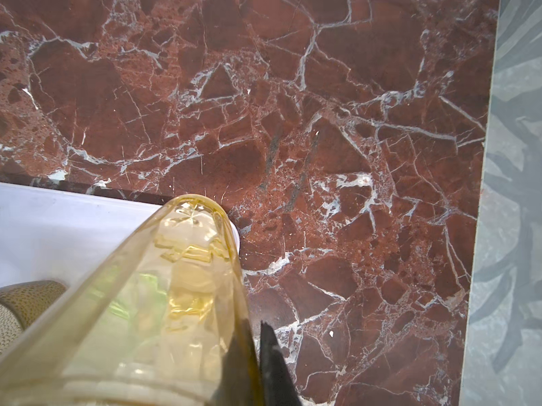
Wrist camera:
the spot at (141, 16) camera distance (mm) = 269
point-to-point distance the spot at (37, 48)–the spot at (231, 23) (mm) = 234
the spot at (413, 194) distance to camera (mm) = 338
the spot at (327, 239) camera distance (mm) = 315
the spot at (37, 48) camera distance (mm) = 247
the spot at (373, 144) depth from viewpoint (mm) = 326
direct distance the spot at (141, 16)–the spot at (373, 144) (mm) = 334
